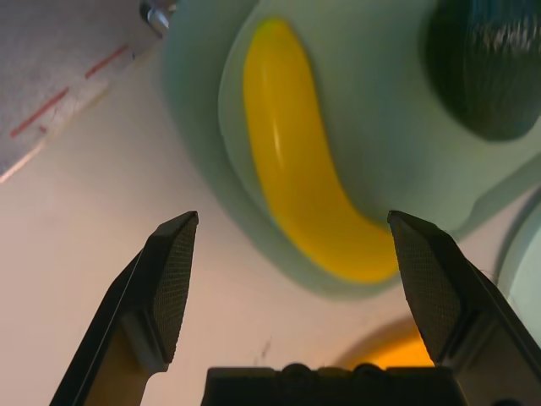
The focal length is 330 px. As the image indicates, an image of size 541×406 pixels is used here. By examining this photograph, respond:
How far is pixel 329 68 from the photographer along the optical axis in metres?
0.174

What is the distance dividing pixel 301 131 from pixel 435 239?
0.312 ft

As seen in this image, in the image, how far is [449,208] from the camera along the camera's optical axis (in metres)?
0.207

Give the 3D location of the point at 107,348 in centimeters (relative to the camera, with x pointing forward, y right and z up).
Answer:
(7.0, -3.3, -3.1)

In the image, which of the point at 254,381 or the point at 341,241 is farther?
the point at 341,241

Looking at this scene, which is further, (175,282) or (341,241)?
(341,241)

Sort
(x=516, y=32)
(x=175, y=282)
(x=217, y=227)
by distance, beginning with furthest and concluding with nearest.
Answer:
(x=217, y=227) → (x=516, y=32) → (x=175, y=282)

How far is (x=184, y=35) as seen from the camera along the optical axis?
16.0 cm

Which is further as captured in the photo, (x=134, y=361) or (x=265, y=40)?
(x=265, y=40)

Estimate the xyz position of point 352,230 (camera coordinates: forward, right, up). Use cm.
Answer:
(19.9, 5.2, -1.7)

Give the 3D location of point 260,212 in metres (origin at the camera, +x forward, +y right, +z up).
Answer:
(0.193, -0.003, -0.006)

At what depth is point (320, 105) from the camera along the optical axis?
181 millimetres

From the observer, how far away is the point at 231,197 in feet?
0.617

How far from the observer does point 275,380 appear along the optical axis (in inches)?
2.42

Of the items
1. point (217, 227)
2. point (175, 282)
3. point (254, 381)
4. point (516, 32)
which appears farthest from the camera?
point (217, 227)

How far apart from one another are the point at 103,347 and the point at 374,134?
0.554ft

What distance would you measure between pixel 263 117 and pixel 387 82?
2.85 inches

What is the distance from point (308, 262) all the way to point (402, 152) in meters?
0.087

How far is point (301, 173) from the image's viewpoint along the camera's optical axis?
7.11 inches

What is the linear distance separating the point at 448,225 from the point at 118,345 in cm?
20.3

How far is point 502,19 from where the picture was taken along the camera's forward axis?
0.138 m

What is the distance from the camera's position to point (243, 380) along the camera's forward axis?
6.2 cm

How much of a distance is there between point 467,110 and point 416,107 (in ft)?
0.101
